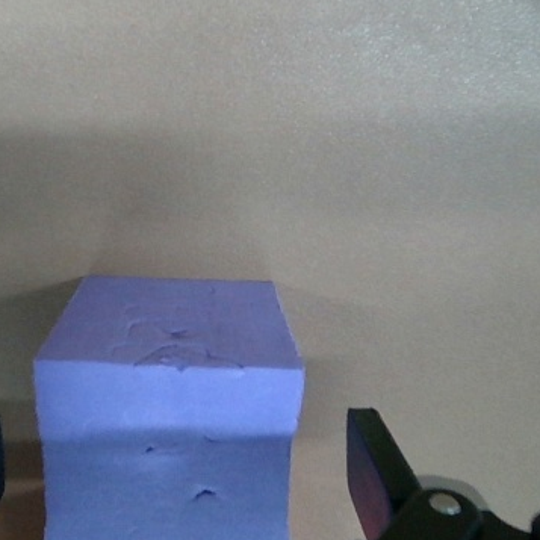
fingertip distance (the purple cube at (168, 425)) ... 4 cm
